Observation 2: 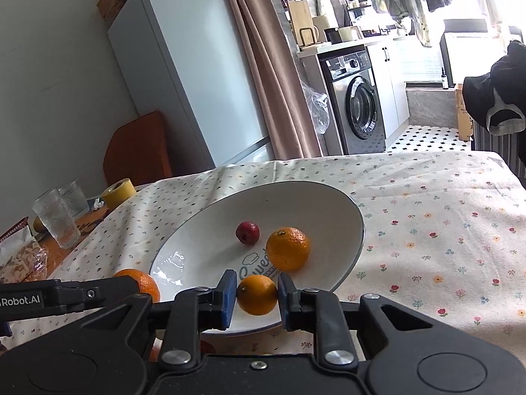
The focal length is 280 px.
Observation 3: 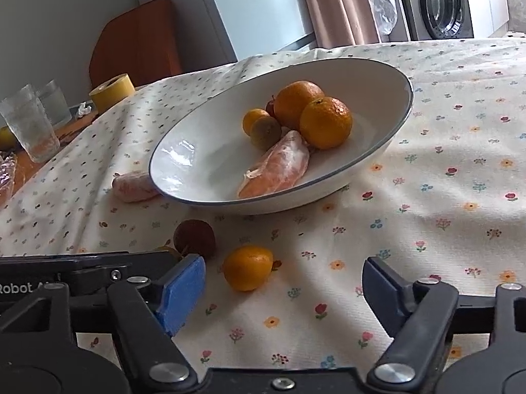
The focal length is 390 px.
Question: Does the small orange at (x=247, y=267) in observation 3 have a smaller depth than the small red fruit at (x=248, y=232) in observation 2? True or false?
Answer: True.

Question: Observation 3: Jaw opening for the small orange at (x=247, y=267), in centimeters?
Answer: 3 cm.

